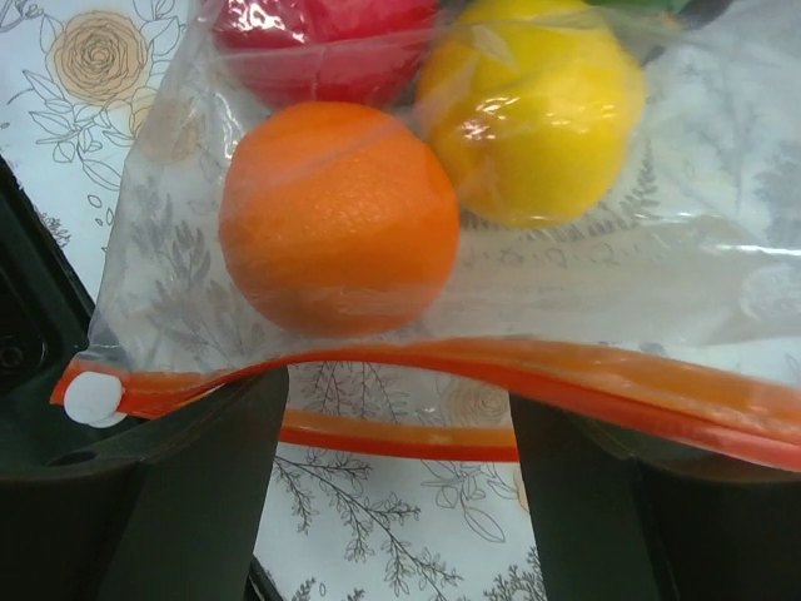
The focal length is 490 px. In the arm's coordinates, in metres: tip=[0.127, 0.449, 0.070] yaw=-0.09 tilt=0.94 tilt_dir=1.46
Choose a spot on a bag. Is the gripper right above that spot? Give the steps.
Bag: pixel (616, 147)
Going straight down, the gripper lands at: (395, 361)
Gap right in the image: about 0.070 m
Gap up in the image: about 0.070 m
Image right, in the arm's axes = (cos(yaw), sin(yaw)) = (cos(-0.09), sin(-0.09)) = (0.996, -0.090)
Image up, in the arm's axes = (-sin(yaw), cos(yaw)) = (0.090, 0.996)
Move = gap right * image right + gap up * image up = 0.070 * (0.996, -0.090) + 0.070 * (0.090, 0.996) = (0.076, 0.063) m
Target = tip + move = (0.127, 0.449) + (0.076, 0.063) = (0.203, 0.512) m
Length of the move = sqrt(0.076^2 + 0.063^2) = 0.099 m
Lined up (within 0.02 m)? 0.099 >= 0.02, so no
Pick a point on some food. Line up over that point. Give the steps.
Food: pixel (341, 207)
Going straight down, the gripper lands at: (395, 361)
Gap right in the image: about -0.014 m
Gap up in the image: about 0.043 m
Image right, in the arm's axes = (cos(yaw), sin(yaw)) = (cos(-0.09), sin(-0.09)) = (0.996, -0.090)
Image up, in the arm's axes = (-sin(yaw), cos(yaw)) = (0.090, 0.996)
Move = gap right * image right + gap up * image up = -0.014 * (0.996, -0.090) + 0.043 * (0.090, 0.996) = (-0.010, 0.044) m
Target = tip + move = (0.127, 0.449) + (-0.010, 0.044) = (0.117, 0.493) m
Length of the move = sqrt((-0.010)^2 + 0.044^2) = 0.045 m
Lined up before the move (within 0.02 m)? 0.045 >= 0.02, so no
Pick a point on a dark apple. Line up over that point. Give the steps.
Dark apple: pixel (293, 50)
Going straight down, the gripper lands at: (395, 361)
Gap right in the image: about -0.030 m
Gap up in the image: about 0.094 m
Image right, in the arm's axes = (cos(yaw), sin(yaw)) = (cos(-0.09), sin(-0.09)) = (0.996, -0.090)
Image up, in the arm's axes = (-sin(yaw), cos(yaw)) = (0.090, 0.996)
Move = gap right * image right + gap up * image up = -0.030 * (0.996, -0.090) + 0.094 * (0.090, 0.996) = (-0.021, 0.096) m
Target = tip + move = (0.127, 0.449) + (-0.021, 0.096) = (0.106, 0.545) m
Length of the move = sqrt((-0.021)^2 + 0.096^2) = 0.098 m
Lined up before the move (within 0.02 m)? 0.098 >= 0.02, so no
